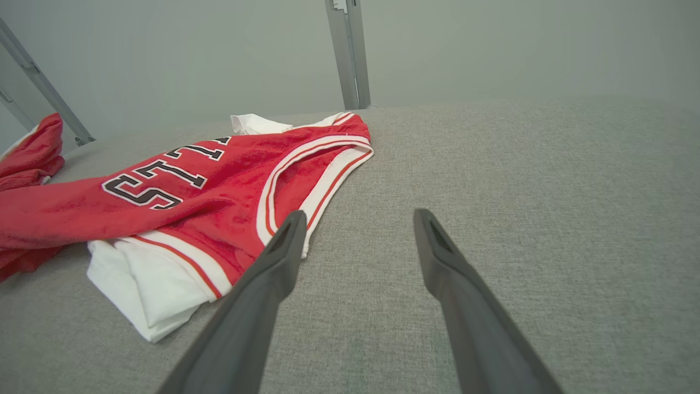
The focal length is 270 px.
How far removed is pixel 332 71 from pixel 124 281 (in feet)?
1.887

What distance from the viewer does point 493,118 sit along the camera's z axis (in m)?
0.313

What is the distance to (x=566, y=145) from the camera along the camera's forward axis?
25.8 cm

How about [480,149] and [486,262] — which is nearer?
[486,262]

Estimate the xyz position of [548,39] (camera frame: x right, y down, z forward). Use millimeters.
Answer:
(390, -308, 511)

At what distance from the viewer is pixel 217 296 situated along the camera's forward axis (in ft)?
0.608

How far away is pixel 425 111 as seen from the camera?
0.350 m

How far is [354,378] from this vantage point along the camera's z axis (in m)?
0.143

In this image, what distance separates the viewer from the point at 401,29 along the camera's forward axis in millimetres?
559

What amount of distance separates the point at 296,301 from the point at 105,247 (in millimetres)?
182

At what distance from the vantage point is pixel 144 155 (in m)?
0.381

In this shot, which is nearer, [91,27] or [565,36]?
[565,36]

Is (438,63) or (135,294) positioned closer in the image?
(135,294)

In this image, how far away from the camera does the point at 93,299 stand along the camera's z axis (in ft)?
0.669

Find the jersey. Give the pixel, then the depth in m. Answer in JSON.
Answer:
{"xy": [181, 192], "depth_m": 0.255}

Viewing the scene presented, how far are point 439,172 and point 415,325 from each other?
0.143m

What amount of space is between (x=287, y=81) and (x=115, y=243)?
0.545m

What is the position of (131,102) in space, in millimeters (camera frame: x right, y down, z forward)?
(-640, -278, 769)
